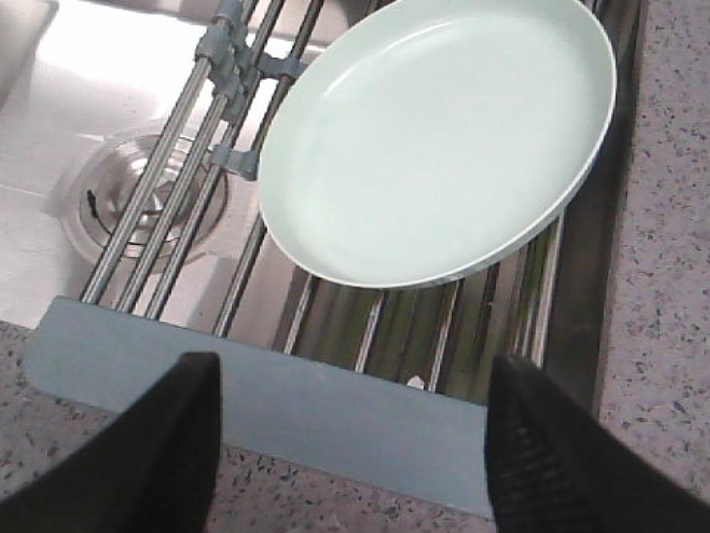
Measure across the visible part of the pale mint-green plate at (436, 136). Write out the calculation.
Physical span ≈ 17.2 cm
Endpoints: (283, 251), (595, 17)
Apparent span = √((595 − 283)² + (251 − 17)²) = 390 px
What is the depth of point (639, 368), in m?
0.247
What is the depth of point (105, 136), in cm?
58.4
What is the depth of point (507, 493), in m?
0.107
